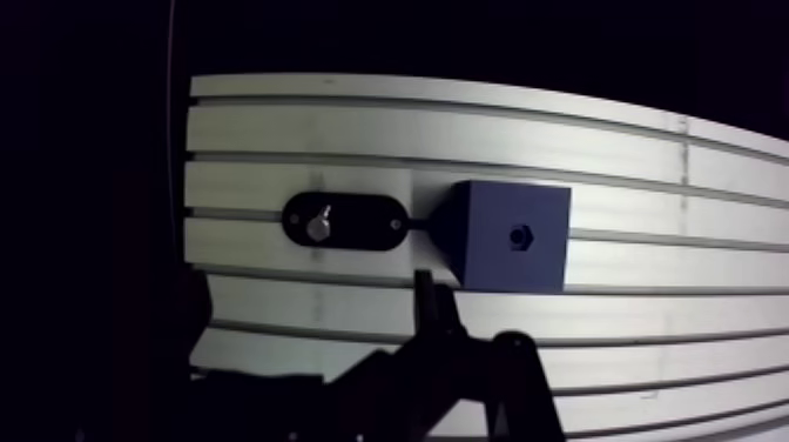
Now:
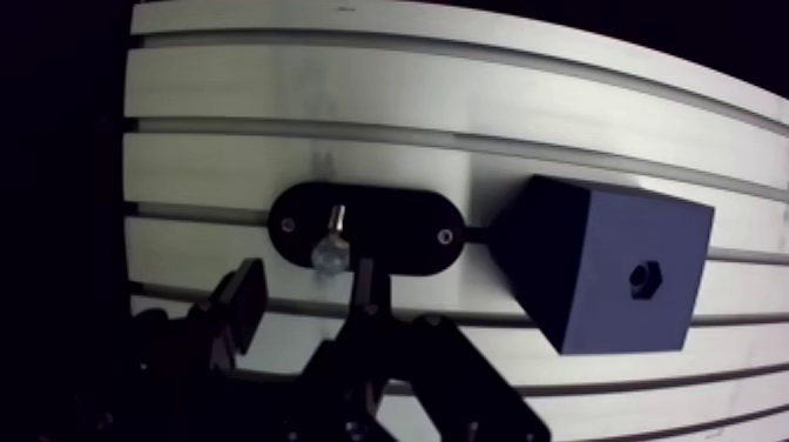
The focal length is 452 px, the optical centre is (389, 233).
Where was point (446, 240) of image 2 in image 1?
[396, 226]
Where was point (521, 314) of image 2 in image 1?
[454, 279]
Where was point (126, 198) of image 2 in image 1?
[185, 205]
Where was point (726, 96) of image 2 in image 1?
[612, 116]
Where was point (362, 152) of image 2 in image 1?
[342, 172]
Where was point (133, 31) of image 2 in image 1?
[191, 94]
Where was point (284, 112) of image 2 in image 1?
[292, 147]
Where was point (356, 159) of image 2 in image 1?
[338, 177]
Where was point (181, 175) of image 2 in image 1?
[224, 189]
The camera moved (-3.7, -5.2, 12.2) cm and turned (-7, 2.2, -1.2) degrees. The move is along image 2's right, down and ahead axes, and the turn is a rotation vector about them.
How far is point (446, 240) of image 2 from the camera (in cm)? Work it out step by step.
In image 1: (396, 226)
Lens distortion: small
Without the rotation = (396, 226) rotated by (7, -2.2, 1.2) degrees = (379, 170)
Disparity in y = 170 − 240 = -70 px
Pixels from centre = 170 − 233 = -63 px
Depth = (focal length × move down − pixels from centre × move ahead) / disparity = (452 × (-5.2) − (-63) × 12.2) / (-70) = (-2350.4 − (-768.6)) / (-70) = -1581.8 / (-70) = 22.6 cm
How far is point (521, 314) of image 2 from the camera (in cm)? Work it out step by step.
In image 1: (454, 279)
Lens distortion: small
Without the rotation = (454, 279) rotated by (7, -2.2, 1.2) degrees = (436, 225)
Disparity in y = 225 − 314 = -89 px
Pixels from centre = 225 − 233 = -8 px
Depth = (focal length × move down − pixels from centre × move ahead) / disparity = (452 × (-5.2) − (-8) × 12.2) / (-89) = (-2350.4 − (-97.6)) / (-89) = -2252.8 / (-89) = 25.3 cm
